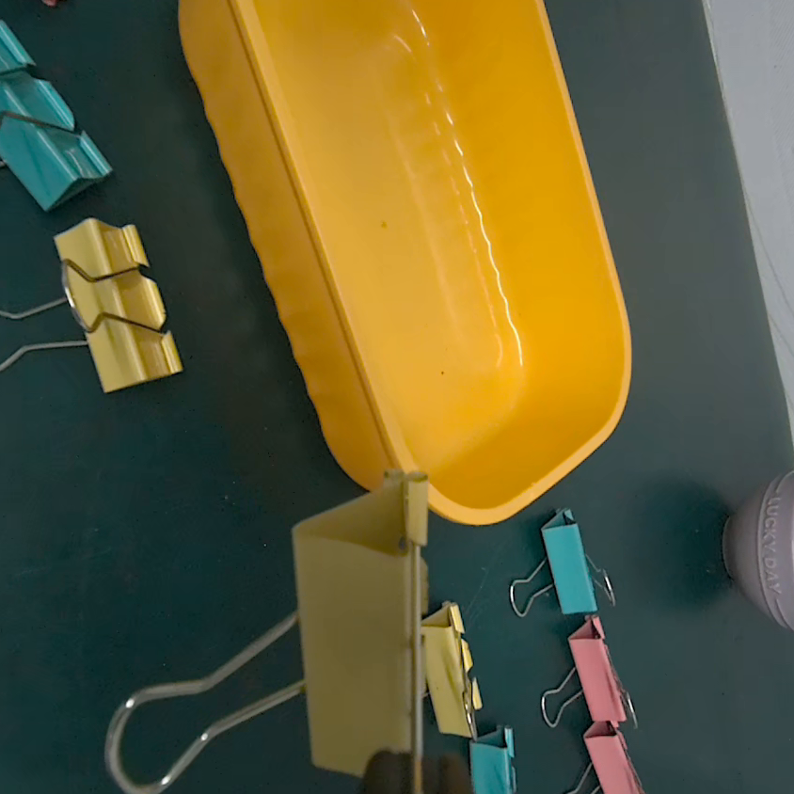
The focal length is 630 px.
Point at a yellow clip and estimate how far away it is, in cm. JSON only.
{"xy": [110, 291], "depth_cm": 21.3}
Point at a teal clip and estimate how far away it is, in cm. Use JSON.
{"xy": [492, 749], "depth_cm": 31.7}
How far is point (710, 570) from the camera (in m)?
0.513
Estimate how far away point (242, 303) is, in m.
0.264
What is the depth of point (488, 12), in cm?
30.5
